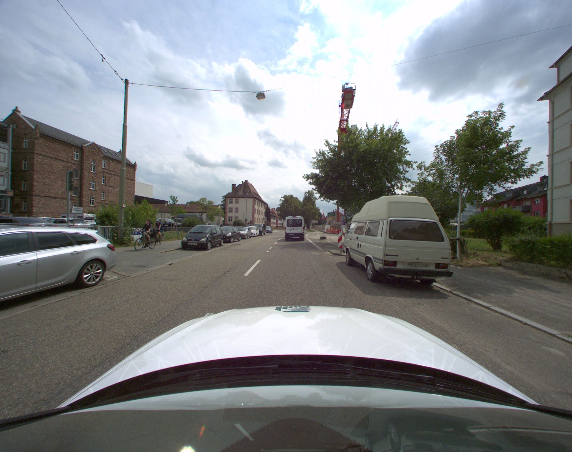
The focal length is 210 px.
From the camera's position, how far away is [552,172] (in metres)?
18.8

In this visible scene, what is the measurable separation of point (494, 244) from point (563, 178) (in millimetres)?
13807

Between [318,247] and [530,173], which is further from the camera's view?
[318,247]

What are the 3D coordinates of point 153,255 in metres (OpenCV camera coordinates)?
(-6.67, 1.50, 10.47)

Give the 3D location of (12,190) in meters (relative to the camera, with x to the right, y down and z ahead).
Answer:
(-51.46, -6.32, 39.67)

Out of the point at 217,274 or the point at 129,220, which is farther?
the point at 129,220

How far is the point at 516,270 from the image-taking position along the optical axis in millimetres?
7515

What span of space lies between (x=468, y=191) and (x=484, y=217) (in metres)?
3.28

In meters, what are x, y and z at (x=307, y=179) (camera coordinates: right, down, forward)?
(1.58, -4.15, 19.86)

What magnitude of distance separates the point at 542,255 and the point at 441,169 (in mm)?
5274

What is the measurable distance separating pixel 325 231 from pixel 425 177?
44.2m

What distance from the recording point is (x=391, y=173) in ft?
55.2

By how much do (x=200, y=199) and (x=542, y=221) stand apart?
39.1 metres

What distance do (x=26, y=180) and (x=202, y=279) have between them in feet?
190

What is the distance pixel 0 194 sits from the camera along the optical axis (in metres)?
34.8

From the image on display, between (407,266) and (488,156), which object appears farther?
(488,156)

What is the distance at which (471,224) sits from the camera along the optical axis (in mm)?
12246

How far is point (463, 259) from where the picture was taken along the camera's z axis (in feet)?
29.8

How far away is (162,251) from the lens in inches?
471

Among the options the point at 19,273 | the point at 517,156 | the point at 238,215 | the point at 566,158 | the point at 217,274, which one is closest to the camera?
the point at 19,273

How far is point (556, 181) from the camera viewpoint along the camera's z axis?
1851 cm

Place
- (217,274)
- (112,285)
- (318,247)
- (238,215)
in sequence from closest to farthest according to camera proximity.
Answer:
(112,285) → (217,274) → (318,247) → (238,215)

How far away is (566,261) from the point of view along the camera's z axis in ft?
21.5
